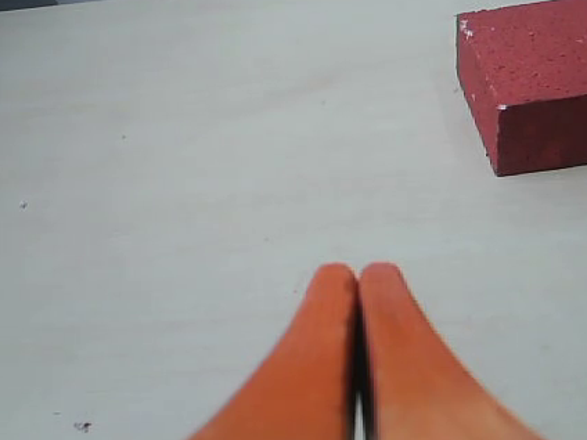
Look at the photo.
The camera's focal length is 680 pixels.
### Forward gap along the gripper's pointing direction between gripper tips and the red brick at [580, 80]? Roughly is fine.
27 centimeters

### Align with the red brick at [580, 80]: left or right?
right

